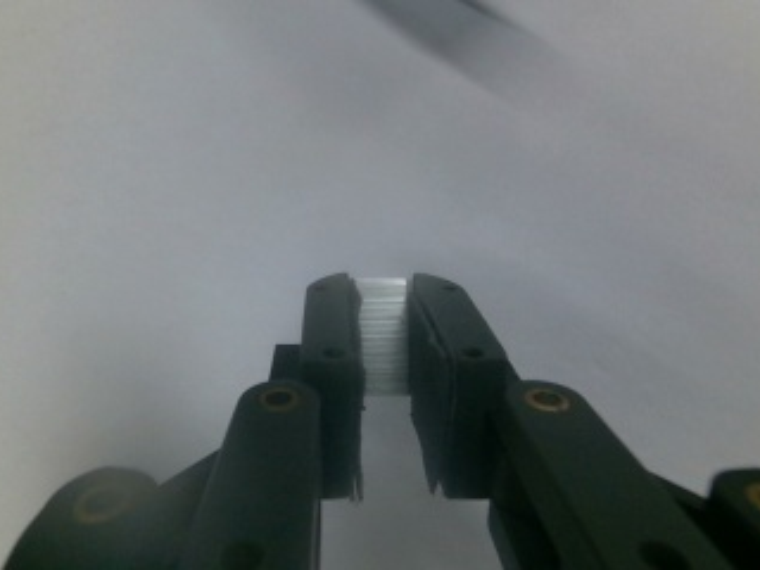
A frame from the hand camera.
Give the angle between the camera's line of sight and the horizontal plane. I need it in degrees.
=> 71 degrees
